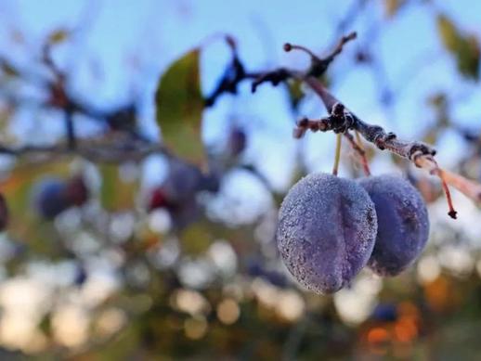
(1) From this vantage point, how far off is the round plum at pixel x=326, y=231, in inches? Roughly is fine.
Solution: roughly 11 inches
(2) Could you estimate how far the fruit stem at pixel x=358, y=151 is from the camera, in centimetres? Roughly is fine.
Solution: roughly 30 centimetres
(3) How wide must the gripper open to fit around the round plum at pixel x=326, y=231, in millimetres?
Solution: roughly 25 millimetres
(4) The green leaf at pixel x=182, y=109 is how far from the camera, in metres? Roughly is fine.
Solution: roughly 0.39 metres
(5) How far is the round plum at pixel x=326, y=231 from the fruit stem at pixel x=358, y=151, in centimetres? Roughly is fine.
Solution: roughly 4 centimetres
